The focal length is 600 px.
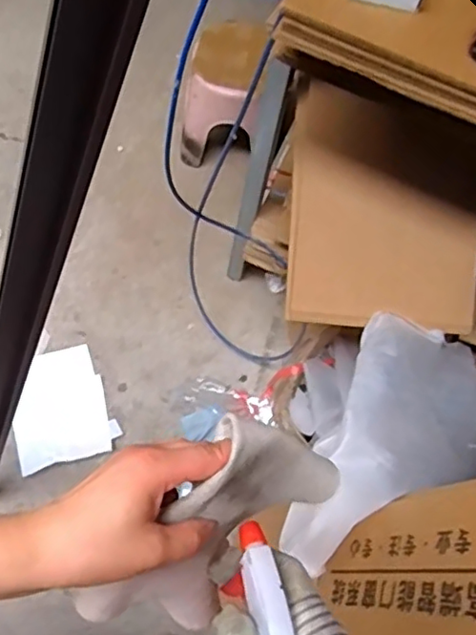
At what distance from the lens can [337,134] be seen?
1.102 metres

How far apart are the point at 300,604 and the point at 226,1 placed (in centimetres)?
237.9

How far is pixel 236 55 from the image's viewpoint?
1.781 m

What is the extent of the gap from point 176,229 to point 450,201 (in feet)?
2.674

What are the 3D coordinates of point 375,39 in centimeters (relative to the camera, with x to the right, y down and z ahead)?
(16.4, -33.2, 73.3)

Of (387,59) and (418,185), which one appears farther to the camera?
(418,185)

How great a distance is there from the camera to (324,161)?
3.689ft

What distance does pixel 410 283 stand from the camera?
110.8cm

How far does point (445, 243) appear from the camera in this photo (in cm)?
108.7

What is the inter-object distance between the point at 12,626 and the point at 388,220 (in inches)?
42.78

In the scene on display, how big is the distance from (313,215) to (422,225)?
0.196 metres

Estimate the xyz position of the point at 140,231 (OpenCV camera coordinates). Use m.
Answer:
(-0.272, -0.240, 1.677)

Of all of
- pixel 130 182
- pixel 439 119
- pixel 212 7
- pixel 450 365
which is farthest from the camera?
pixel 212 7

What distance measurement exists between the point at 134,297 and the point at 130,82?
2.418 feet

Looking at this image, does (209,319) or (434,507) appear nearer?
(434,507)

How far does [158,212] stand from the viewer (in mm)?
1692

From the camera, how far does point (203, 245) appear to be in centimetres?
163.9

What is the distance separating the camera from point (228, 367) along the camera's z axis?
1524 mm

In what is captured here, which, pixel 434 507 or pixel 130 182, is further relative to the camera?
pixel 130 182

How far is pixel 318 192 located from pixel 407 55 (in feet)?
1.369

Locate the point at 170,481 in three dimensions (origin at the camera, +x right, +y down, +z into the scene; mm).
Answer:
(-38, 91, 331)

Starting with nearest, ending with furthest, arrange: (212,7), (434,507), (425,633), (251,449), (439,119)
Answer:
(251,449) → (425,633) → (434,507) → (439,119) → (212,7)

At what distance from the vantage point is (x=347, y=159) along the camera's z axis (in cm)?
111.4
